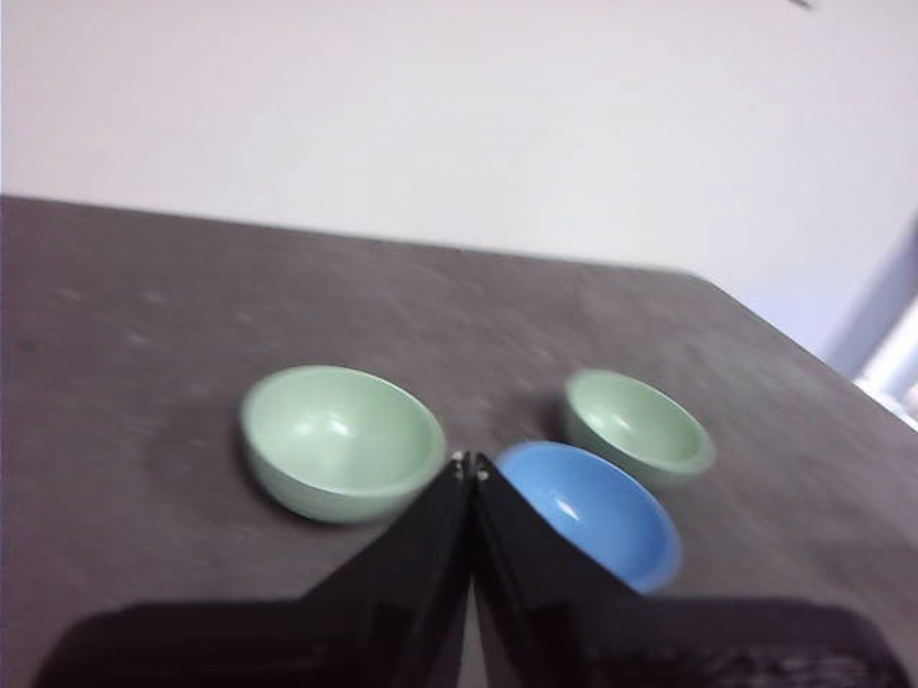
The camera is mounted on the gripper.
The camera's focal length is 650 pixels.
Is the blue bowl at pixel (591, 512) leftward or rightward of the gripper?
Answer:
right
Along the approach direction, how far is the blue bowl at pixel (591, 512) past the fingertips (cm)?
Answer:
about 33.3 cm
Is the blue bowl at pixel (591, 512) higher or lower than the gripper's aim point in the wrist camera, and by what distance (cm)?
Answer:
down 24.1 cm
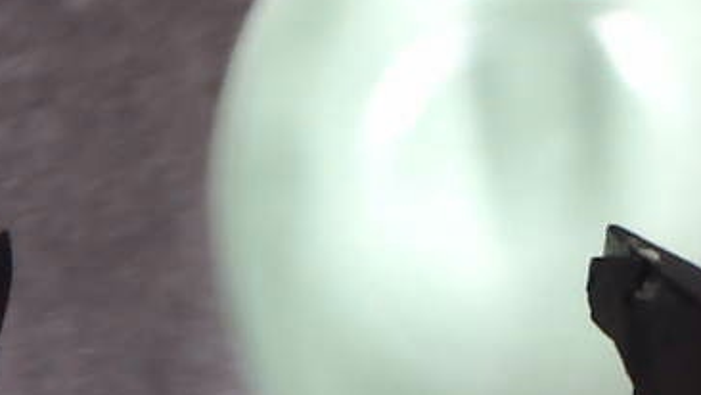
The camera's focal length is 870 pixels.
Is the lone bowl at pixel (581, 162) leftward or rightward of the gripper?
Answer:
right
Along the approach direction, how far is the lone bowl at pixel (581, 162) past the fingertips (cm)?
Answer:
about 7.2 cm
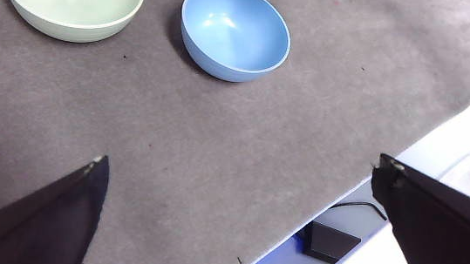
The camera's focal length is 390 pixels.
Is the blue bowl at pixel (235, 30) leftward or rightward of the gripper?
Answer:
left
Along the approach direction, how far is the blue bowl at pixel (235, 30) past the fingertips (cm)?
Answer:
about 41.2 cm
